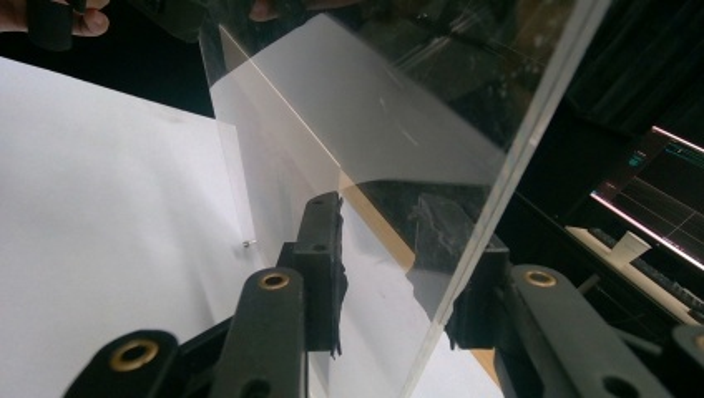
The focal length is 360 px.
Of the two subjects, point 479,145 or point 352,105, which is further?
point 352,105

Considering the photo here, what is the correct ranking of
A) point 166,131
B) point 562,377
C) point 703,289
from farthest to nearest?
point 703,289
point 166,131
point 562,377

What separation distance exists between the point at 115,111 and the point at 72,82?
0.07 metres

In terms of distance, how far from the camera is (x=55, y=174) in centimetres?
32.2

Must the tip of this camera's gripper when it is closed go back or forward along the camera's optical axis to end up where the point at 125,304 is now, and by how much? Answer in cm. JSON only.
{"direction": "forward", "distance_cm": 14.9}

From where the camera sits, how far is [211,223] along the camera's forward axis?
1.260 feet

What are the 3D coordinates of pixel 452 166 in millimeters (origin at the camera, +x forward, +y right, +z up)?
(70, 20, 6)

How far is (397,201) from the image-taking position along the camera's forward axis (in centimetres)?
8.6

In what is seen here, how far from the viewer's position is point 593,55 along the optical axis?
185.8 centimetres

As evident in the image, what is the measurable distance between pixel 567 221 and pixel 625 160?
0.32 m

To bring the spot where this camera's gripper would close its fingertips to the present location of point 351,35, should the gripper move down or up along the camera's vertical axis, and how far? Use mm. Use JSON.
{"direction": "up", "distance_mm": 47}

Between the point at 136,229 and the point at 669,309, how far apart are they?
4.237 ft

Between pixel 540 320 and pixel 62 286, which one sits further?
pixel 62 286

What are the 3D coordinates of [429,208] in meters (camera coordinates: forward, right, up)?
(0.077, 0.017, -0.002)

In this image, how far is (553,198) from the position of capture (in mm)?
1619

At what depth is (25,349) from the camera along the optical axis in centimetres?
21.0

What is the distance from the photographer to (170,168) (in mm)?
422

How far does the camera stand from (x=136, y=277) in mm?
284

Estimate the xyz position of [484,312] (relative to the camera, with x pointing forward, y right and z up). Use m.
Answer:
(0.081, 0.030, -0.026)

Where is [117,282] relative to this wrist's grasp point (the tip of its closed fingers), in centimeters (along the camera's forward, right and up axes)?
(15.9, -18.6, -5.7)

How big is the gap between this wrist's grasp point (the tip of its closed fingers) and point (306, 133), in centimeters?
4.7

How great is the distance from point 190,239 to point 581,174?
1.67 meters

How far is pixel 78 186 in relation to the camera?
0.33m

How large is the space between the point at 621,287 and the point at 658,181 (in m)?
0.65

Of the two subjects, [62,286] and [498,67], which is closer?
[498,67]

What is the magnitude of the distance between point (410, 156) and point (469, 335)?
43 mm

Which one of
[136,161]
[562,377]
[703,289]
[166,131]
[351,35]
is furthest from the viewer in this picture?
[703,289]
